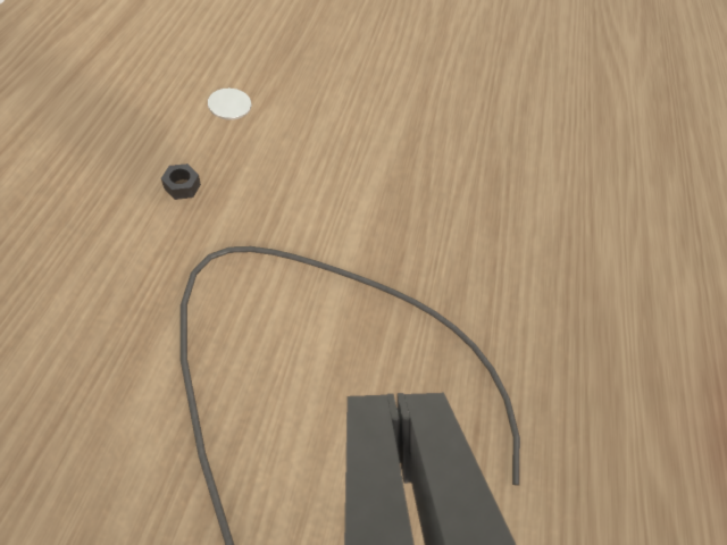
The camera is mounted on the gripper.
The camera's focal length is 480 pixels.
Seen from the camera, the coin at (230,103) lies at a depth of 28.7 cm.
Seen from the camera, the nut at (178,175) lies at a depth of 25.3 cm.
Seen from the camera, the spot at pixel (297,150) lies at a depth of 27.9 cm.
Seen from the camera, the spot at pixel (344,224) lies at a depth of 25.8 cm.
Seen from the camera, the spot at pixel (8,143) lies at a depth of 25.2 cm.
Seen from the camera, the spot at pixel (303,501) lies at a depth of 18.9 cm.
